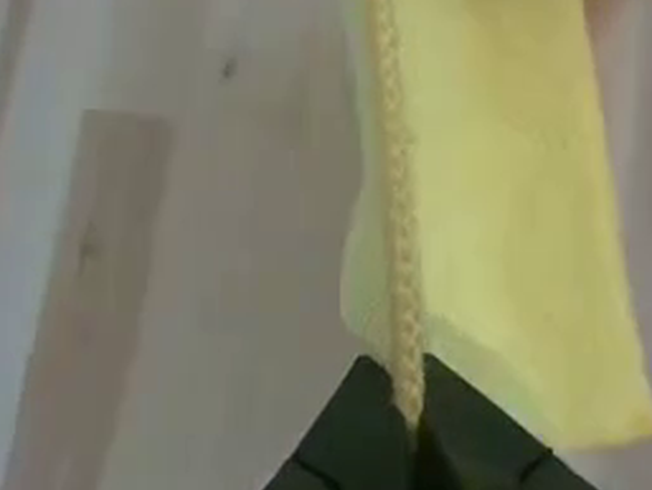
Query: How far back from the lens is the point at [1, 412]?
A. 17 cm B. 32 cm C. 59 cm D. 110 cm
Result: B
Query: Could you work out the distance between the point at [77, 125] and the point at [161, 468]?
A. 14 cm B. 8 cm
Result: A
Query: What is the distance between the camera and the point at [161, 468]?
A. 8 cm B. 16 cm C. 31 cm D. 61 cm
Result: C
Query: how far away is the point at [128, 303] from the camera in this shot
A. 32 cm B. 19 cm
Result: A
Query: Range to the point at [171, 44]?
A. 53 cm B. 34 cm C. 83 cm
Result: B
